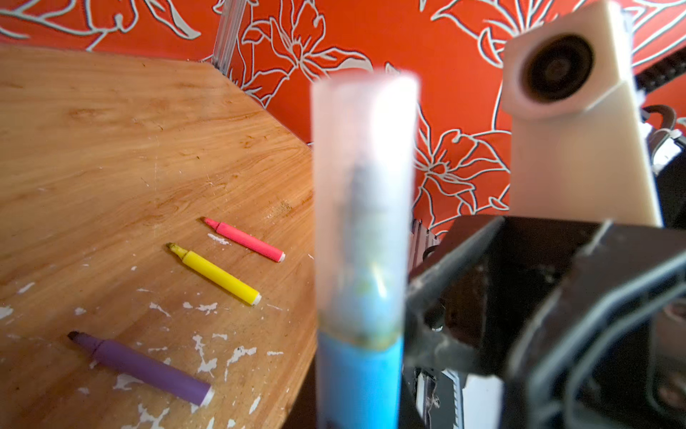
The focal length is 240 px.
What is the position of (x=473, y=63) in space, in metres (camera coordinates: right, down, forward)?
(0.275, -0.296, 0.534)

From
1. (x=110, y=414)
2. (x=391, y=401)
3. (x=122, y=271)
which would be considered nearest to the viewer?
(x=391, y=401)

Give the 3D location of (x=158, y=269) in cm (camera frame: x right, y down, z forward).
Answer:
(-21.1, 6.5, 26.5)

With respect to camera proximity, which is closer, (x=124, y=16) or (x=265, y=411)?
(x=265, y=411)

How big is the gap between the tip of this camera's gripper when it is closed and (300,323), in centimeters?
24.5

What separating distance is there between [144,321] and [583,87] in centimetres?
34.8

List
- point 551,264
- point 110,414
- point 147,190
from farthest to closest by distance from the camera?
point 147,190, point 110,414, point 551,264

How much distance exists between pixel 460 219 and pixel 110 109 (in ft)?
1.686

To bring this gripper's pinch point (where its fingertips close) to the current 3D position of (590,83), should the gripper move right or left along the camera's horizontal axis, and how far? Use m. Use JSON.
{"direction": "right", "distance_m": 0.090}

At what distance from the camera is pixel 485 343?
10.7 centimetres

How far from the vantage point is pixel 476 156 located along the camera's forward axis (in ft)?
1.982

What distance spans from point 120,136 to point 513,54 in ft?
1.555

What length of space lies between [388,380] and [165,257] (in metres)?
0.316

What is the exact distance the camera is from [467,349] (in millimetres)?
100

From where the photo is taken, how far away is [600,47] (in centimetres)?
8.5

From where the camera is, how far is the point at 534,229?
0.336ft

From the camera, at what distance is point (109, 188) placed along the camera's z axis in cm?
29.3

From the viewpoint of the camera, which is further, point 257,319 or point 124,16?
point 124,16

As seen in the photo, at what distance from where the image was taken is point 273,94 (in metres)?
0.712

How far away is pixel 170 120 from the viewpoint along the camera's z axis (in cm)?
42.8

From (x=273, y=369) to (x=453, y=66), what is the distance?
0.632 meters

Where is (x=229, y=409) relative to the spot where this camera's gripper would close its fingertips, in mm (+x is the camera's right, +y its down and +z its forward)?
(-110, 125, 128)

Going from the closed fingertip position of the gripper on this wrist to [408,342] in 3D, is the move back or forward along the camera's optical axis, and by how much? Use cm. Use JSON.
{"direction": "back", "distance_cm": 1.9}

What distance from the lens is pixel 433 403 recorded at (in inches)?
13.39

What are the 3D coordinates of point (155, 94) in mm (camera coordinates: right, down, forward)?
(-363, -194, 450)

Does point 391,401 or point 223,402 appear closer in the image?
point 391,401

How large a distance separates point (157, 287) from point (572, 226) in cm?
33.8
